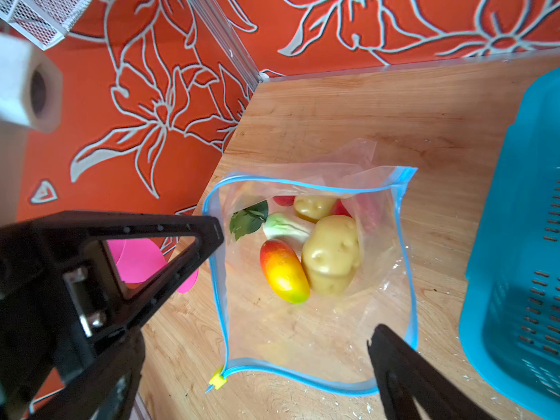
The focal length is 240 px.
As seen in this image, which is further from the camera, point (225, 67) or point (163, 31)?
point (225, 67)

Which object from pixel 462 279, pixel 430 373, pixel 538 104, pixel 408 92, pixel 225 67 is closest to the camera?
pixel 430 373

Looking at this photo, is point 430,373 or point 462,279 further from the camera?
point 462,279

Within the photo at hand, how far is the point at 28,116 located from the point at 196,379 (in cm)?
43.6

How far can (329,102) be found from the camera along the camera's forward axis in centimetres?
48.8

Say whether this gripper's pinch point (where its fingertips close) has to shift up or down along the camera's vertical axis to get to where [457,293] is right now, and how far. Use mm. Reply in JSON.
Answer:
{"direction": "down", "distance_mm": 40}

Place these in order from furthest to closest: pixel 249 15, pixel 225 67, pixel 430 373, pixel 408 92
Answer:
pixel 225 67 → pixel 249 15 → pixel 408 92 → pixel 430 373

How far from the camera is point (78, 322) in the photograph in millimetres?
94

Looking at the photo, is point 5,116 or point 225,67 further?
point 225,67

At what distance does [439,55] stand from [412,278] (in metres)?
0.360

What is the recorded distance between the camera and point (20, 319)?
8.1cm

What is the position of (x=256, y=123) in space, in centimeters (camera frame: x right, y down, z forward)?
(-6.2, -20.3, 57.5)

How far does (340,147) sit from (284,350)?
0.324 m

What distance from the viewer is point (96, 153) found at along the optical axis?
0.426 m

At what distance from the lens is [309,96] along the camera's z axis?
1.709 feet

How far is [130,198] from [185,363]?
0.336 meters

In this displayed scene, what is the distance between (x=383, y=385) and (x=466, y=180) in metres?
0.323

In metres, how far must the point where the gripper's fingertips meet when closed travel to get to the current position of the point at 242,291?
0.343

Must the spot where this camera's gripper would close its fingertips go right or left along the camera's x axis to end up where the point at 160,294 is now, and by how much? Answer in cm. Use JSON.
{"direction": "left", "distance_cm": 5.5}

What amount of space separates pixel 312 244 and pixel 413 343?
5.91 inches

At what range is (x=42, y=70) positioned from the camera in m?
0.100

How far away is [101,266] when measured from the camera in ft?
0.349

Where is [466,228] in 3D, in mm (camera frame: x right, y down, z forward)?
(223, 20, 308)

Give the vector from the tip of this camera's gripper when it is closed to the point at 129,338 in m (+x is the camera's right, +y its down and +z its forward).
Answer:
(-0.044, -0.004, -0.014)

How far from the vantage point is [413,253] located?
323 millimetres

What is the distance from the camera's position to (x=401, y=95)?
41.6 cm

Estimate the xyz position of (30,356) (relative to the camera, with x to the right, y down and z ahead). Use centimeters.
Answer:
(-9.6, 5.3, 8.3)
